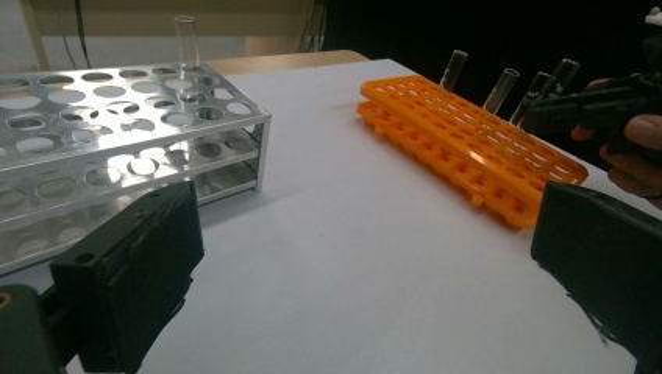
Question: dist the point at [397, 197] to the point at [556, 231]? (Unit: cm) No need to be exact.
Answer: 24 centimetres

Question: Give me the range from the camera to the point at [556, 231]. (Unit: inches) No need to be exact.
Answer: 3 inches

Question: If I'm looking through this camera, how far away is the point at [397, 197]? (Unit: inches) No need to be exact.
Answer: 13 inches

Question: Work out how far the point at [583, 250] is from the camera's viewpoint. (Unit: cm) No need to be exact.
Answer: 8 centimetres

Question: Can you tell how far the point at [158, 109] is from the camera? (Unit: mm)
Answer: 220 millimetres

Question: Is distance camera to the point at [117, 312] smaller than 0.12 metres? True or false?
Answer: true

